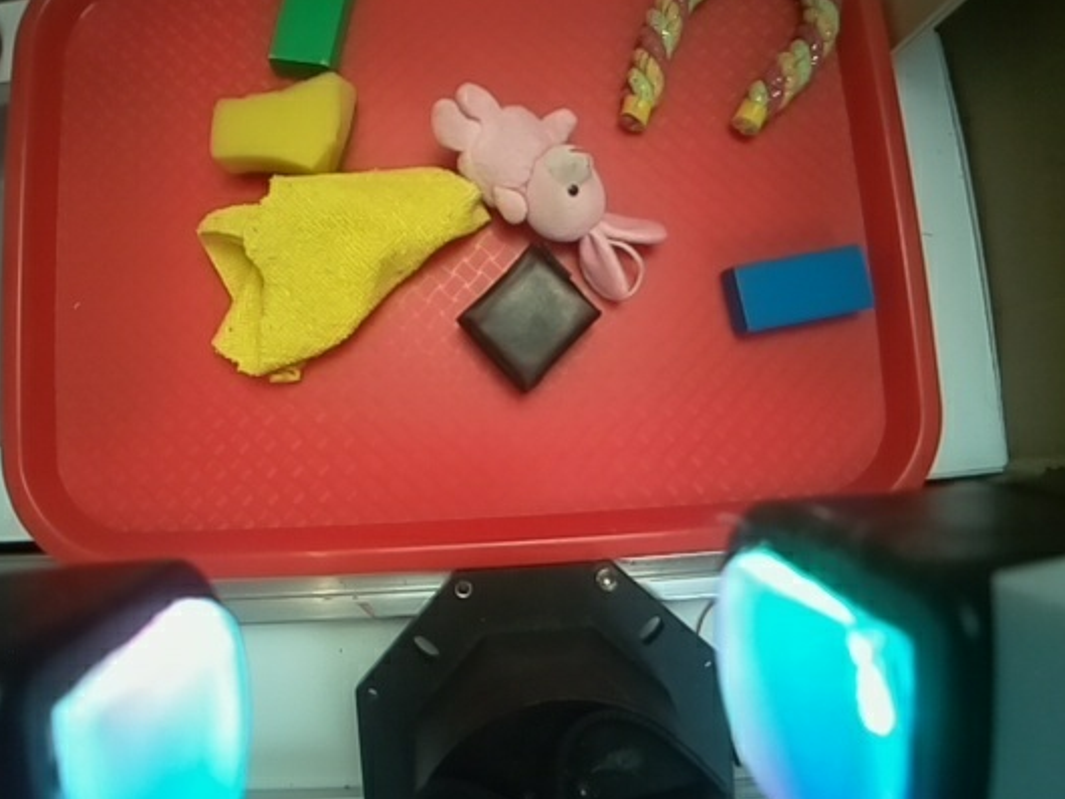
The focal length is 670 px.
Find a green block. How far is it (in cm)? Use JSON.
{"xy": [315, 11], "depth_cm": 28.4}
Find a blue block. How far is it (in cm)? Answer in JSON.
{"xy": [798, 290], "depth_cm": 28.2}
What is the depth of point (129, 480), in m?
0.28
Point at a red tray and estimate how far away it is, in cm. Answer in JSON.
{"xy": [439, 502], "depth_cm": 28.0}
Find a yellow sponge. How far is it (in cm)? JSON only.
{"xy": [286, 129], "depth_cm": 26.7}
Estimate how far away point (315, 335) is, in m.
0.27
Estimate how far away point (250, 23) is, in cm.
29.7
